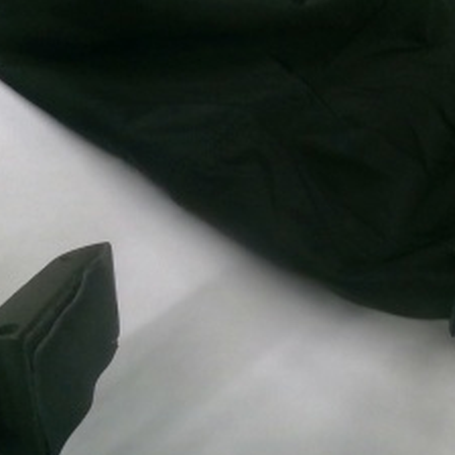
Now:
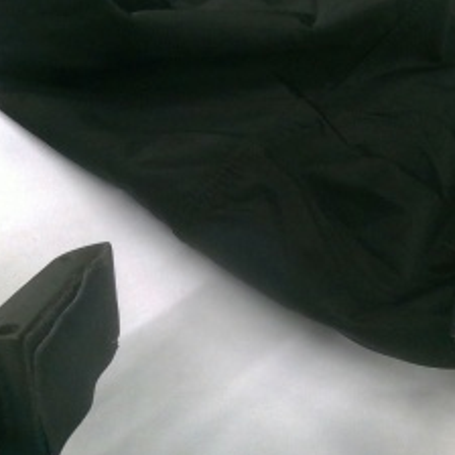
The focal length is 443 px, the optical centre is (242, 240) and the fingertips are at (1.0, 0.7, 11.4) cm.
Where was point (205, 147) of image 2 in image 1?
[201, 118]
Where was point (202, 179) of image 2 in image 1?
[197, 148]
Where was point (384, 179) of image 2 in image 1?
[371, 150]
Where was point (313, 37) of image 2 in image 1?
[305, 16]
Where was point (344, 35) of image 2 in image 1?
[334, 18]
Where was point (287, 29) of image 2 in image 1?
[279, 7]
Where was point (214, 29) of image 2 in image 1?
[209, 8]
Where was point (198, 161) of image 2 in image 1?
[193, 131]
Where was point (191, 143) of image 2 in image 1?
[187, 115]
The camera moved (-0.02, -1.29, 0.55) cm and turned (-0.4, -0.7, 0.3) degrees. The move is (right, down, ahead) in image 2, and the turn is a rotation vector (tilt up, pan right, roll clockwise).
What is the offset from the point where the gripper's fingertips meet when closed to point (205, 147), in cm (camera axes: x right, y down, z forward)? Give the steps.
In image 1: (201, 118)
Lens distortion: small
Without the rotation = (201, 118) rotated by (0.4, 0.7, -0.3) degrees = (206, 115)
Parallax in y = 115 − 147 = -32 px
Pixels from centre = 115 − 240 = -125 px
Depth = (focal length × move down − pixels from centre × move ahead) ÷ parallax = (443 × (-1.29) − (-125) × 0.55) ÷ (-32) = (-571.47 − (-68.75)) ÷ (-32) = -502.72 ÷ (-32) = 15.7 cm
Right of the camera = (x − centre x) × depth ÷ focal length = (205 − 242) × 15.7 ÷ 443 = -1.3 cm
Down from the camera = (y − centre y) × depth ÷ focal length = (147 − 240) × 15.7 ÷ 443 = -3.3 cm
From the fingertips = (right, down, depth) − fingertips = (-1.3, -3.3, 15.7) − (1.0, 0.7, 11.4) = (-2.3, -4.0, 4.3) cm
Is that point where the fingertips would close? no
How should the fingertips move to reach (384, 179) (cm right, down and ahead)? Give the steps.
In image 1: (371, 150)
Lens distortion: small
Without the rotation = (371, 150) rotated by (0.4, 0.7, -0.3) degrees = (377, 146)
Parallax in y = 146 − 179 = -33 px
Pixels from centre = 146 − 240 = -94 px
Depth = (focal length × move down − pixels from centre × move ahead) ÷ parallax = (443 × (-1.29) − (-94) × 0.55) ÷ (-33) = (-571.47 − (-51.7)) ÷ (-33) = -519.77 ÷ (-33) = 15.8 cm
Right of the camera = (x − centre x) × depth ÷ focal length = (384 − 242) × 15.8 ÷ 443 = 5.1 cm
Down from the camera = (y − centre y) × depth ÷ focal length = (179 − 240) × 15.8 ÷ 443 = -2.2 cm
From the fingertips = (right, down, depth) − fingertips = (5.1, -2.2, 15.8) − (1.0, 0.7, 11.4) = (4.1, -2.9, 4.4) cm
Is that point where the fingertips would close? no
